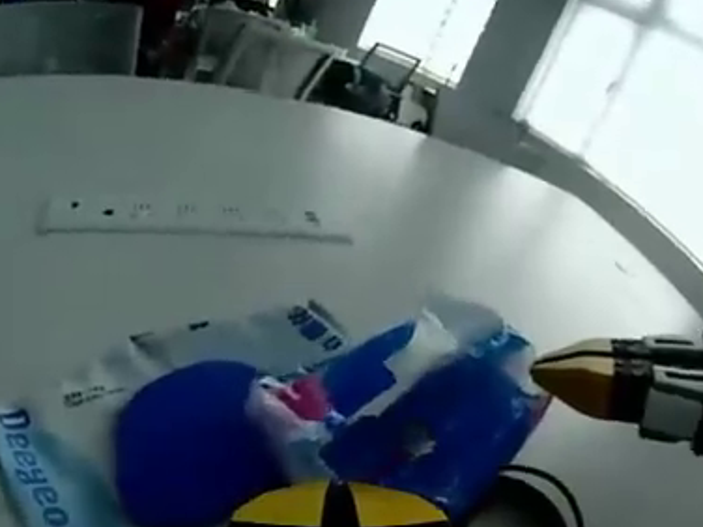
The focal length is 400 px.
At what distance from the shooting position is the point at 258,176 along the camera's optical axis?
0.420 meters

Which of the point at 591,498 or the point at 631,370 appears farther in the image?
the point at 591,498

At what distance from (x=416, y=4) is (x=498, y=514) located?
4104 millimetres

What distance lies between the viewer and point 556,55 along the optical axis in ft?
7.048

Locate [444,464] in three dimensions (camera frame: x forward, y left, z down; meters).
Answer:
(0.135, -0.035, 0.076)

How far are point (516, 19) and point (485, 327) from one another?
2991 mm

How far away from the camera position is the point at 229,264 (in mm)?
292

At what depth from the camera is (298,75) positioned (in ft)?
4.112

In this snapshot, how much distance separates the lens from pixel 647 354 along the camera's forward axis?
6.68 inches

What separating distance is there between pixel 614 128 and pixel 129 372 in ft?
8.211

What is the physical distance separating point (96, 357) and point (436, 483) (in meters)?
0.192

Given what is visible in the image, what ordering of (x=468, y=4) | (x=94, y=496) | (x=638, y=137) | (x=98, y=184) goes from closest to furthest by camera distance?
(x=94, y=496) < (x=98, y=184) < (x=638, y=137) < (x=468, y=4)

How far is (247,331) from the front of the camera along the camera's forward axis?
0.780ft

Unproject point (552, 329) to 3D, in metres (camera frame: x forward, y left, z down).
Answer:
(0.365, -0.205, 0.065)

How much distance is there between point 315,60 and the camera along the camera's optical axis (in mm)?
1242

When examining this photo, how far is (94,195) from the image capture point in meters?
0.309

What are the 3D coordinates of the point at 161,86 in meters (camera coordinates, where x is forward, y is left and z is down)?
(0.605, 0.339, -0.322)

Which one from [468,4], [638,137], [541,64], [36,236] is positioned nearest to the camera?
[36,236]

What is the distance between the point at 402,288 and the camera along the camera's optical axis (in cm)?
33.5

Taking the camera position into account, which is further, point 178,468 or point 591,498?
point 591,498

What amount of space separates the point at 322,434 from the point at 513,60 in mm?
2933

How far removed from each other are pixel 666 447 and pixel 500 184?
0.548 m
